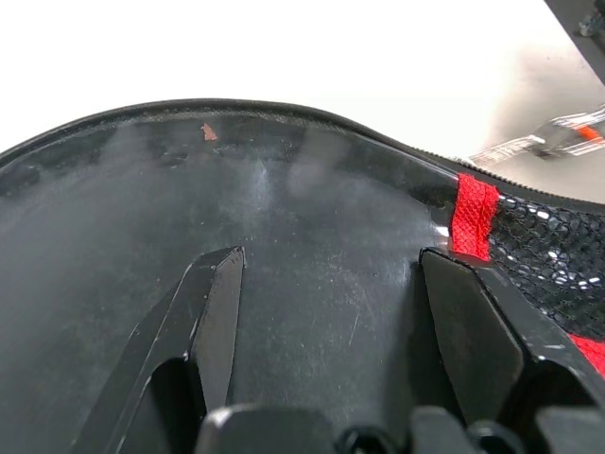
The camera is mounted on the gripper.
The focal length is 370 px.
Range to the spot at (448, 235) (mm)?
Around 113 millimeters.
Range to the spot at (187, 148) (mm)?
Around 136 millimeters.
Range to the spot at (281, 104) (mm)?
Around 139 millimeters.
